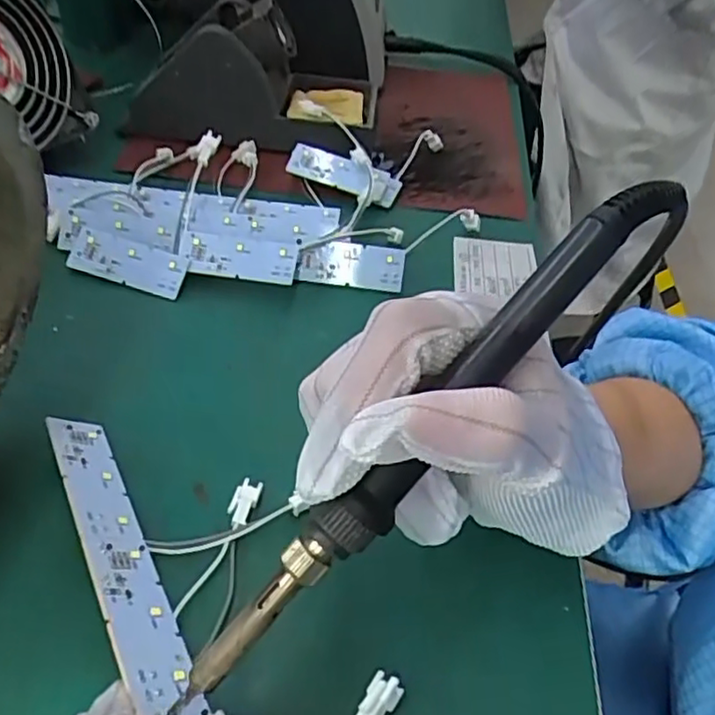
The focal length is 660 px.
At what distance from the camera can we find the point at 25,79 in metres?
0.41

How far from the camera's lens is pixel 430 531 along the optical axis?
208 millimetres

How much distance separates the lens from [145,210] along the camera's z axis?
38.9 cm

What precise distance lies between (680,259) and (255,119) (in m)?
1.62

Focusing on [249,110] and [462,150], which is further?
[462,150]

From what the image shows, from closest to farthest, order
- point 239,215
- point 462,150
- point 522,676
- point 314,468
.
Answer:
1. point 314,468
2. point 522,676
3. point 239,215
4. point 462,150

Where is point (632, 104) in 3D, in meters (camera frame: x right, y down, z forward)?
(0.411, -0.377, 0.986)

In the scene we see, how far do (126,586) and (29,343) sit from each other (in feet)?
0.50

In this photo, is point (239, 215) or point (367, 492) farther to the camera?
point (239, 215)

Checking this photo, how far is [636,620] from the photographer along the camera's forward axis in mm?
388

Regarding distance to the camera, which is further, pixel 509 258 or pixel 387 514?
pixel 509 258

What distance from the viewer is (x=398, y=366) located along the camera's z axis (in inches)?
6.98

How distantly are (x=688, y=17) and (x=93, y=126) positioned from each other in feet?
2.06

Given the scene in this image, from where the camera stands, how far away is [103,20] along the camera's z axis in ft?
1.88

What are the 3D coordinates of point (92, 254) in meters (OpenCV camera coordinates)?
(-0.145, -0.057, 0.362)

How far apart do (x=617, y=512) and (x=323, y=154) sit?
0.988ft

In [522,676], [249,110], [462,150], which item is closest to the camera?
[522,676]

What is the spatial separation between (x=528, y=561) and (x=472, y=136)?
37.4 cm

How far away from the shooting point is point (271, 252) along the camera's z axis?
14.15 inches

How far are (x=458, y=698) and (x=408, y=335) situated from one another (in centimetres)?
13.3

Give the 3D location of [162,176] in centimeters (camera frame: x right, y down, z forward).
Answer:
(-12.7, -11.8, 43.2)

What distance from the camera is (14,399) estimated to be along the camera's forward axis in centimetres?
29.8

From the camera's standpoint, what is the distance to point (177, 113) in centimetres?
45.5
